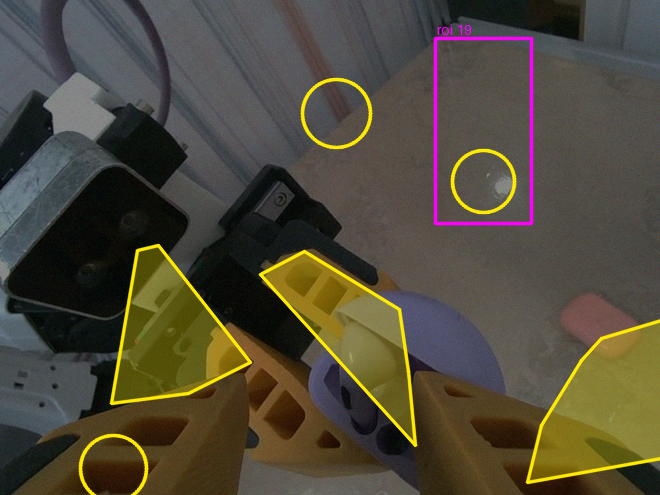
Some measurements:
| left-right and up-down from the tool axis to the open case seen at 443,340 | Right: 2.8 cm; up: 0.5 cm. |
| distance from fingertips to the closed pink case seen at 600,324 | 37.3 cm. |
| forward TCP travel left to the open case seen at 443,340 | 1.2 cm. |
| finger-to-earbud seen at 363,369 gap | 1.1 cm. |
